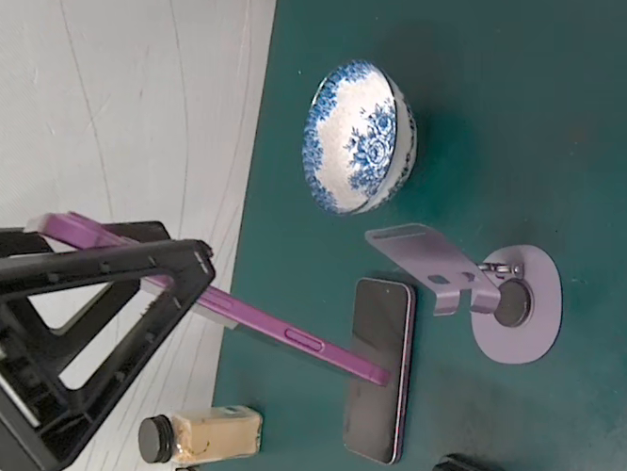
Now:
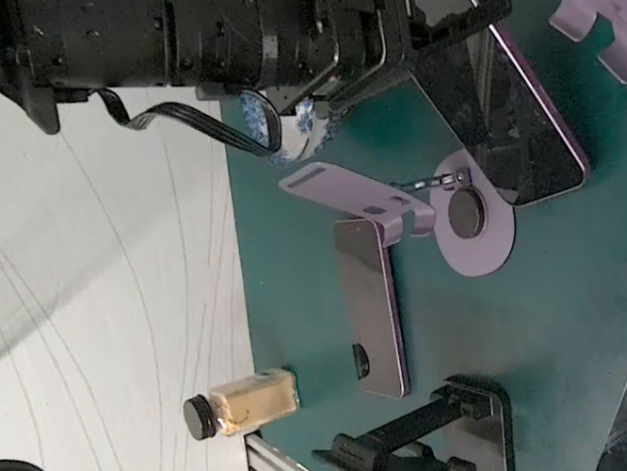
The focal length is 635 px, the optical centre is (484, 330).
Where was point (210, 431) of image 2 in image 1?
[165, 456]
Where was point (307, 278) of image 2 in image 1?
[308, 323]
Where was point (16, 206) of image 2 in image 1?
[26, 173]
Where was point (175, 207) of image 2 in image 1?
[182, 219]
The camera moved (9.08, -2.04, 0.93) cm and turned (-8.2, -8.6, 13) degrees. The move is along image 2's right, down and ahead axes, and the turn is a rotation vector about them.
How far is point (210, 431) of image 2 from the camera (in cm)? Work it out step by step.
Same point in image 1: (165, 456)
Lens distortion: small, but non-square pixels can throw off triangulation
Depth ~ 63.2 cm
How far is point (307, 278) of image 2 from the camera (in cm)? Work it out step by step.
Same point in image 1: (308, 323)
Lens distortion: small
Corrected for the turn = (308, 323) rotated by (8.2, 8.6, -13) degrees = (398, 262)
Parallax in x = 398 - 307 = 91 px
Pixels from centre = 398 - 484 = -86 px
Depth = (focal length * move right - pixels from centre * move ahead) / parallax = (635 * 9.08 - (-86) * 0.93) / 91 = (5765.8 - (-79.98)) / 91 = 5845.78 / 91 = 64.2 cm
